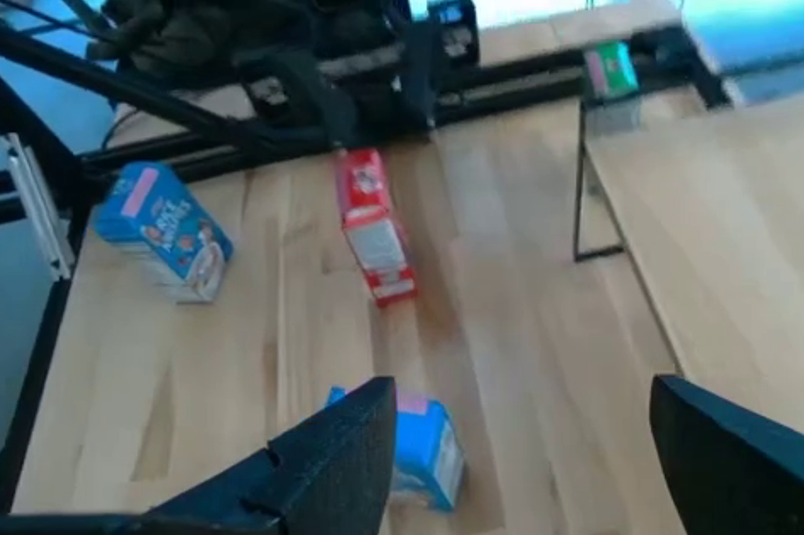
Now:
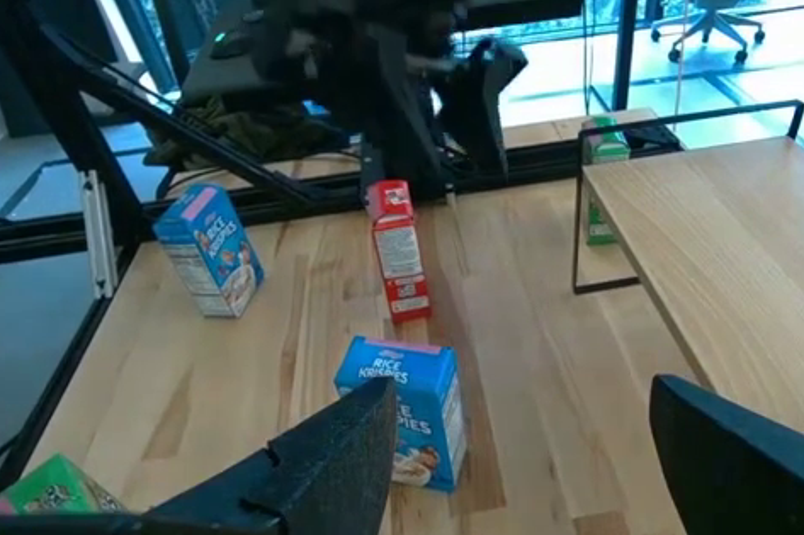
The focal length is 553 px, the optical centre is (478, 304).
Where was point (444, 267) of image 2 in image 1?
[430, 228]
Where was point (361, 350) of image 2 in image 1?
hidden
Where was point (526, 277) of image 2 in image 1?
[521, 241]
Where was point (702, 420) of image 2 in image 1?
on the gripper
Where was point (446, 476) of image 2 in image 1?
[443, 503]
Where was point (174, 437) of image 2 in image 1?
[161, 452]
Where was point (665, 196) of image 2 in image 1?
[683, 186]
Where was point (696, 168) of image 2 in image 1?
[719, 142]
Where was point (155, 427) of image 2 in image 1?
[140, 440]
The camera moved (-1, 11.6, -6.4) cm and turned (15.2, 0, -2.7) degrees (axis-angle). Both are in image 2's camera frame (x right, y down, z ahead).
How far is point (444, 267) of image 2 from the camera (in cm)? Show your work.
Match in image 1: (430, 228)
Lens distortion: small
Without the rotation = (430, 228) rotated by (-15.2, 0, 2.7) degrees = (430, 373)
Disparity in y = 373 − 267 = 106 px
Pixels from centre = 373 − 304 = 69 px
Depth = (focal length × move down − pixels from centre × move ahead) / disparity = (553 × 11.6 − 69 × (-6.4)) / 106 = (6414.8 − (-441.6)) / 106 = 6856.4 / 106 = 64.7 cm
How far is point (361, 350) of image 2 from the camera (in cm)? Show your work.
Match in image 1: hidden, so can't triangulate
Depth ≈ 37.5 cm
